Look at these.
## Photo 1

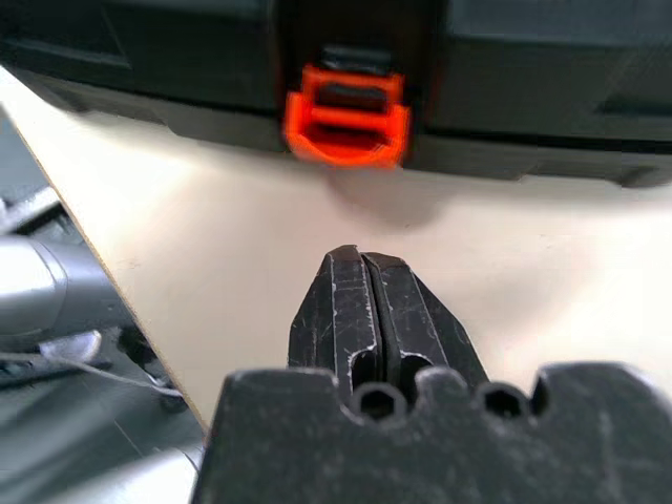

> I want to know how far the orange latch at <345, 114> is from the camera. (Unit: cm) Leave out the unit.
10.2
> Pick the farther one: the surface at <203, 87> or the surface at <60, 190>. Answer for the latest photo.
surface at <60, 190>
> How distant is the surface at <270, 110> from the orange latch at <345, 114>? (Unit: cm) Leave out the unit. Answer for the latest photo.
2.3
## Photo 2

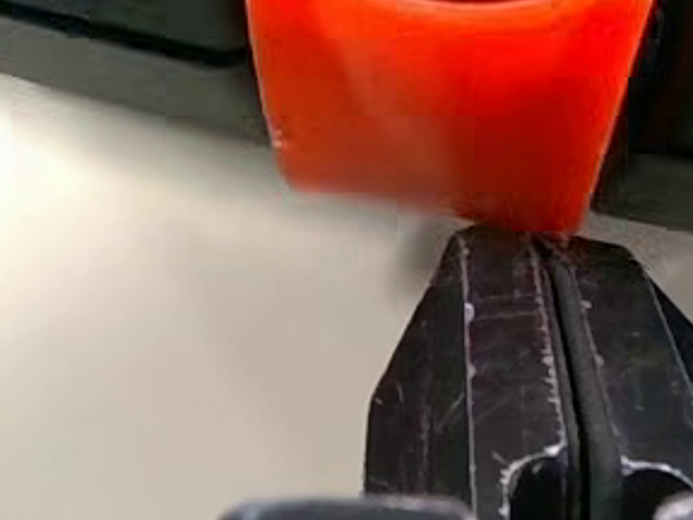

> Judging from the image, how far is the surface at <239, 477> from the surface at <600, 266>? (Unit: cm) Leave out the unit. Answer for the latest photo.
4.8
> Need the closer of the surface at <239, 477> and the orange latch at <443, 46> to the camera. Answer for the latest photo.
orange latch at <443, 46>
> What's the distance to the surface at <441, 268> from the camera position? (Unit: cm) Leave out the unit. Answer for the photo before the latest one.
12.6
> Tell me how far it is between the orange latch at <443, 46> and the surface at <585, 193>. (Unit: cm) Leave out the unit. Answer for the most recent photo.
2.1
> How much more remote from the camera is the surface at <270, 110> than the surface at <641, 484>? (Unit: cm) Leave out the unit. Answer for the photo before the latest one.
7.0
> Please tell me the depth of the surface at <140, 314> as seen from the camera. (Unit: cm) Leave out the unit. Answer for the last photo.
11.2
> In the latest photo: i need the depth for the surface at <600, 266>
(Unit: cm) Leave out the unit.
7.9
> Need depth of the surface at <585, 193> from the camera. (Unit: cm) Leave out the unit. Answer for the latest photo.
7.6
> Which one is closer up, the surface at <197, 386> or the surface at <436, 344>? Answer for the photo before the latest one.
surface at <436, 344>
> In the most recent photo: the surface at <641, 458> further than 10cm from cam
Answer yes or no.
No
